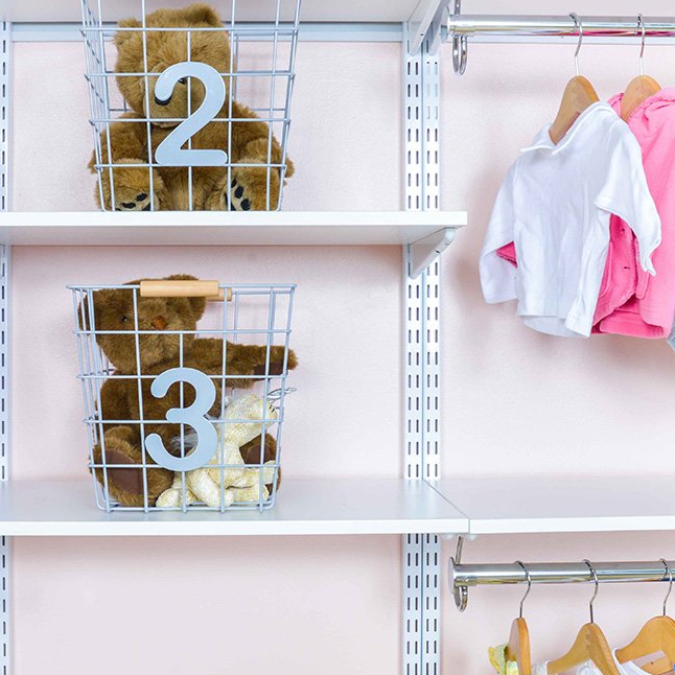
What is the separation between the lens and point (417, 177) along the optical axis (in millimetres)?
1547

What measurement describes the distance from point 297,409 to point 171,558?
0.30 metres

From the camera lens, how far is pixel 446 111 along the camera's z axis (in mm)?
1560

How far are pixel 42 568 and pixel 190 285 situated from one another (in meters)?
0.60

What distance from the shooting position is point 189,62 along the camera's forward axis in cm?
122

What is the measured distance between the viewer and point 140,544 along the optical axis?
1553 millimetres

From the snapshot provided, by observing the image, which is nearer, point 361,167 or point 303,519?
point 303,519

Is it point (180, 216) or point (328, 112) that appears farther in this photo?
point (328, 112)

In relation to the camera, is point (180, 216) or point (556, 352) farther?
point (556, 352)

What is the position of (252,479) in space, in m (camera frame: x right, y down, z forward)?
(-0.11, 0.18, 1.31)

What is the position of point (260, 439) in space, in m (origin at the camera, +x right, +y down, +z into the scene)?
(-0.10, 0.13, 1.33)

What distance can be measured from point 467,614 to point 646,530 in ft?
1.05

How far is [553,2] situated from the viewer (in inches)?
57.7

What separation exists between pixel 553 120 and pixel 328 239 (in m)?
0.39

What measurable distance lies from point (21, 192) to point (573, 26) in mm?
846

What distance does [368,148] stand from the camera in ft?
5.11

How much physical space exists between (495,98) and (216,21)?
48cm

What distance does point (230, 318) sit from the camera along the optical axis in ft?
5.01

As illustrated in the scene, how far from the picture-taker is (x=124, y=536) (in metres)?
1.55

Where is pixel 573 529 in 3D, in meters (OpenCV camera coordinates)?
(0.29, 0.23, 1.24)

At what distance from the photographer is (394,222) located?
47.6 inches
